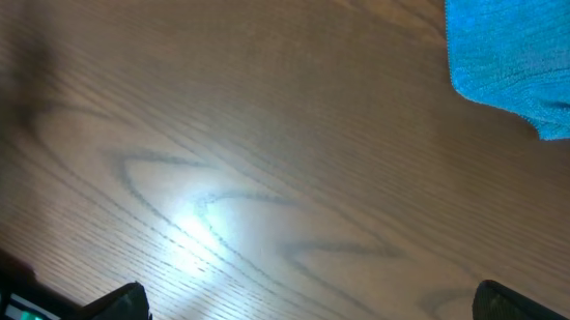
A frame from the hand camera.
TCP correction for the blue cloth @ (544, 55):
right 17.6 centimetres and up 5.6 centimetres
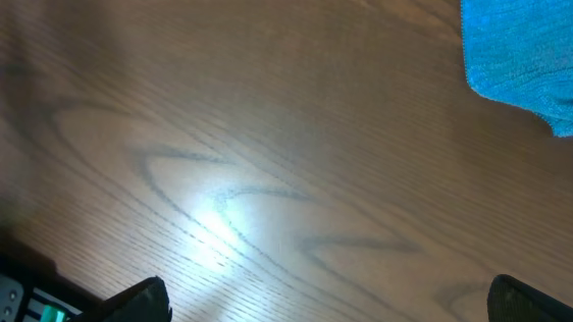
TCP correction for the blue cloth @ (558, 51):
right 17.6 centimetres and up 5.8 centimetres
